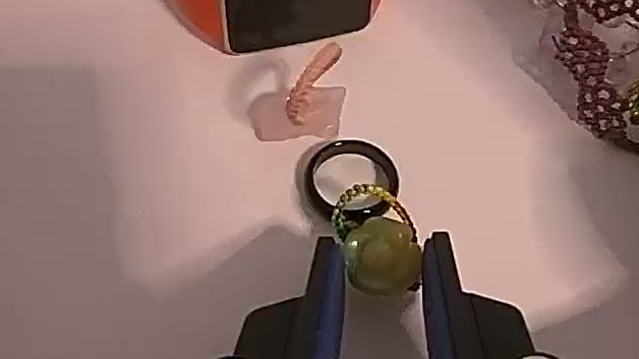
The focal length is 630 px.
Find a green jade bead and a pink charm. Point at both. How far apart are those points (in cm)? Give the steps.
Green jade bead: pixel (381, 249), depth ≈ 12.5 cm
Pink charm: pixel (301, 112), depth ≈ 15.4 cm
Difference across the image ≈ 3.4 cm
Depth difference = 15.4 − 12.5 = 2.9 cm
Straight-line distance = √(difference across the image² + depth difference²) = √(3.4² + 2.9²) = 4.5 cm
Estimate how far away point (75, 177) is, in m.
0.140
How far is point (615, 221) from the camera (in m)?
0.151
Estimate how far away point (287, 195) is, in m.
0.145
